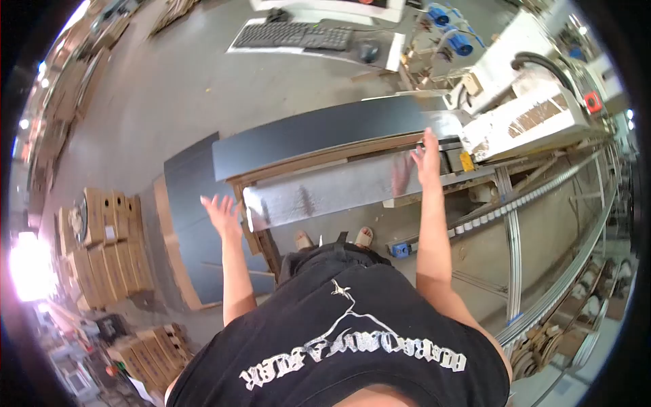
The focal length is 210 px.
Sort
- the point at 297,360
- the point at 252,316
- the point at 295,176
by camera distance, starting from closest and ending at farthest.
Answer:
the point at 297,360 < the point at 252,316 < the point at 295,176

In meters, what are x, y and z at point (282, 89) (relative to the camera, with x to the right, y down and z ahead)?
(-0.390, -1.025, 1.592)

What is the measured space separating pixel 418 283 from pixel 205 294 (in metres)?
1.385

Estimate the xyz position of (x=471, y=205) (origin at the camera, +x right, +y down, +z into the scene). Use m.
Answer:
(1.300, -0.013, 1.551)

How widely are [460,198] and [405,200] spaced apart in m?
0.997

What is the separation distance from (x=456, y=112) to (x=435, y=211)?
1.355 ft

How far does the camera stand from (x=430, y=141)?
1.470 feet

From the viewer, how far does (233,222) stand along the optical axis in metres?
0.499

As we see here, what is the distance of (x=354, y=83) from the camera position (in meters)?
1.533

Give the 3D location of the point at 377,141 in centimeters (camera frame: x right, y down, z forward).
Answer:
(13.2, -16.9, 51.3)

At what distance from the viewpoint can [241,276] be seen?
1.430 ft

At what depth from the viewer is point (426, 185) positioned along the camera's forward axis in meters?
0.453

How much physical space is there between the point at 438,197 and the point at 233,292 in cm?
51.4

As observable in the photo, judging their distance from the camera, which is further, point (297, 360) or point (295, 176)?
point (295, 176)

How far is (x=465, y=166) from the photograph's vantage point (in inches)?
21.40

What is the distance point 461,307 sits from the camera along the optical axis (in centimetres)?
27.0

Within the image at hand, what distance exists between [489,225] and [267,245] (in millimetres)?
1761

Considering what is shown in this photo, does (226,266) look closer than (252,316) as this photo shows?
No

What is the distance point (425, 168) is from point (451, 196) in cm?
136.9

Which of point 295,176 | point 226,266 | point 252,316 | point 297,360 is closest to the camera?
point 297,360

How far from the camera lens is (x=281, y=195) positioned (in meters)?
0.606

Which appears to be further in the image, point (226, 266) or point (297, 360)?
point (226, 266)

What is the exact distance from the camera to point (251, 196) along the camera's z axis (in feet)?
2.011
